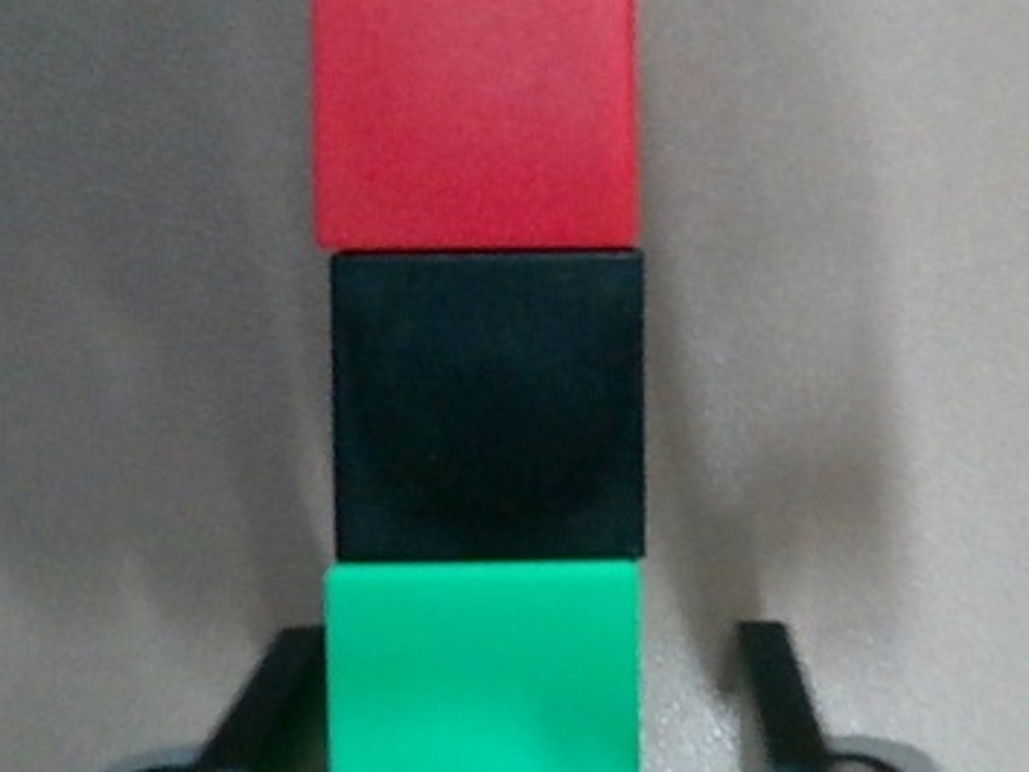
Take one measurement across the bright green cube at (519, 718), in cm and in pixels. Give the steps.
Real span ≈ 3.3 cm
Edges: (330, 718), (636, 718)
Span in the image = 636 − 330 = 306 px
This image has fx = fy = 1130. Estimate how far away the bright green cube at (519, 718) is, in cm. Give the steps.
Depth = focal length × real span / span in the image = 1130 × 3.3 / 306 = 12.2 cm
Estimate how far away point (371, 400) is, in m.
0.12
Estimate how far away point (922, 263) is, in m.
0.16
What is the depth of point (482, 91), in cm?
12.3
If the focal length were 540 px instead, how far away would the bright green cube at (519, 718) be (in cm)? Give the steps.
Depth = focal length × real span / span in the image = 540 × 3.3 / 306 = 5.8 cm
